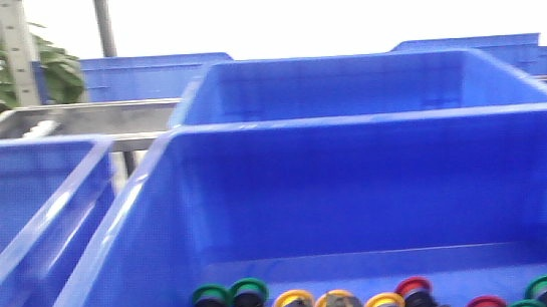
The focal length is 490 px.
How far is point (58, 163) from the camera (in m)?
0.487
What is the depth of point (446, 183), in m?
0.527
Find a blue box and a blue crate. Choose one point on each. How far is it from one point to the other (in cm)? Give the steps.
Blue box: pixel (253, 90), depth ≈ 76.1 cm
Blue crate: pixel (56, 195), depth ≈ 37.2 cm
Difference in the image plane ≈ 20.2 cm
Depth difference = 76.1 - 37.2 = 38.9 cm
Total distance = sqrt(difference in the image plane^2 + depth difference^2) = sqrt(20.2^2 + 38.9^2) = 43.8 cm
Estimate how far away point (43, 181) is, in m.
0.494
